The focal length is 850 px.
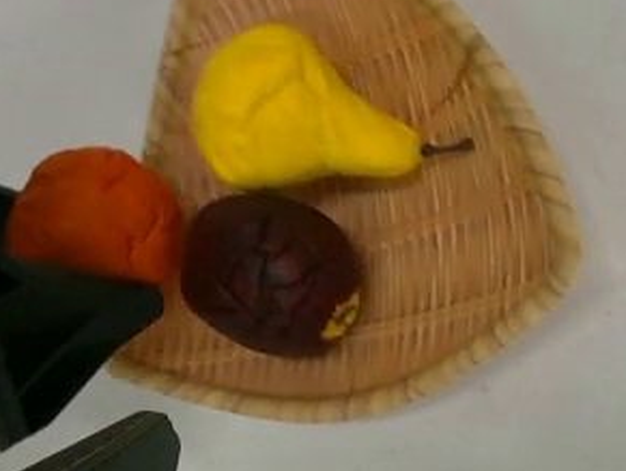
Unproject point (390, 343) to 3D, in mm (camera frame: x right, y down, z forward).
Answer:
(31, 43, 333)

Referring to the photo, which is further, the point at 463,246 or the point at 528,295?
the point at 463,246

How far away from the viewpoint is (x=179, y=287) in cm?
38.2

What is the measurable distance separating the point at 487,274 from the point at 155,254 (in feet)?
0.434

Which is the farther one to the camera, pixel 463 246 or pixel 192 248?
pixel 192 248

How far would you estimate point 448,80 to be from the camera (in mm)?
327

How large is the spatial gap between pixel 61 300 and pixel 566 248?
0.175m

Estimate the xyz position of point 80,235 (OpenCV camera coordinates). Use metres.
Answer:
(-0.087, 0.001, 0.340)

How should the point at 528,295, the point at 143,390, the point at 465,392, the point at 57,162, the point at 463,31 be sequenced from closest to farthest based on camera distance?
the point at 528,295 < the point at 463,31 < the point at 465,392 < the point at 57,162 < the point at 143,390

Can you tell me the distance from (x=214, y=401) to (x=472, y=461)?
114 mm

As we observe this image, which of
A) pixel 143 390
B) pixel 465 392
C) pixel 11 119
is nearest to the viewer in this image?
pixel 465 392

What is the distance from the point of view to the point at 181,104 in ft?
1.304

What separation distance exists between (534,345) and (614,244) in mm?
49

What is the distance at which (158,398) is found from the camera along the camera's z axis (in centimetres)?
42.9

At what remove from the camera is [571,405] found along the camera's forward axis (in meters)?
0.303

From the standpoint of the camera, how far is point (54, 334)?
31.5 cm

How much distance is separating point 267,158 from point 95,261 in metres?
0.078

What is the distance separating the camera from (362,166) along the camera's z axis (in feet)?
1.074

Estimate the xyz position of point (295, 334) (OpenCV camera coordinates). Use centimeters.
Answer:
(-0.6, 3.7, 31.8)

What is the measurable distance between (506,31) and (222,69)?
0.113 metres

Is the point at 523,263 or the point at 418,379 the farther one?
the point at 418,379

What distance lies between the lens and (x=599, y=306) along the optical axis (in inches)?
11.89

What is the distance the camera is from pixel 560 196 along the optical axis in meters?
0.276
